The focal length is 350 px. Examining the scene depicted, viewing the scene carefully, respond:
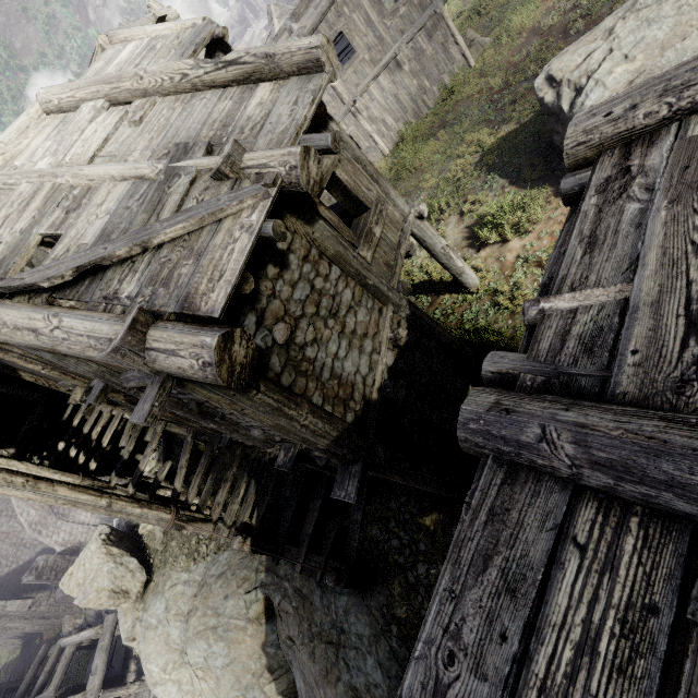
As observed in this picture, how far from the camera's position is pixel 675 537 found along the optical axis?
125 centimetres

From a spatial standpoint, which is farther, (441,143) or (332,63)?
(441,143)

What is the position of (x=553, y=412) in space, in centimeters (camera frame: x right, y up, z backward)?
(94, -29, -160)

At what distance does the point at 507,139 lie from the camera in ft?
35.6

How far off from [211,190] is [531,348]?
414cm

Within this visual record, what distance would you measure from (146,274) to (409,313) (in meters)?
4.16

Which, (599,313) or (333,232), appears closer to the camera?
(599,313)

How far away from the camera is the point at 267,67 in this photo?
5184 mm

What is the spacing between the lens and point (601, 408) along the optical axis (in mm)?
1477

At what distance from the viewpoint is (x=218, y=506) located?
8.55 meters

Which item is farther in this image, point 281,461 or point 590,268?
point 281,461

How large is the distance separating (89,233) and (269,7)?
31919 mm

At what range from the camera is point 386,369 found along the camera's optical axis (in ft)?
19.1

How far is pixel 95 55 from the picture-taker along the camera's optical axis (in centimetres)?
817

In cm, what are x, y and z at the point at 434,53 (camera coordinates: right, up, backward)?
(343, 1183, -1399)

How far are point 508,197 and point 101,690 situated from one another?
25614mm

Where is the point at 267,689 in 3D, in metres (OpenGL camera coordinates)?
(-2.18, -9.12, -9.34)

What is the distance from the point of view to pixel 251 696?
9531 mm

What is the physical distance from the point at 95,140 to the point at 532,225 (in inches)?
369

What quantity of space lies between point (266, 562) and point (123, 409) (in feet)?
19.1

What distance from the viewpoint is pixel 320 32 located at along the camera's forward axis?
520 inches

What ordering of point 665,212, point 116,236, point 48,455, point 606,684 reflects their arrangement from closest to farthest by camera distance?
point 606,684
point 665,212
point 116,236
point 48,455

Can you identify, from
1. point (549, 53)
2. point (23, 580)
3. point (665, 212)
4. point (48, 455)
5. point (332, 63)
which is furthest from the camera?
point (23, 580)
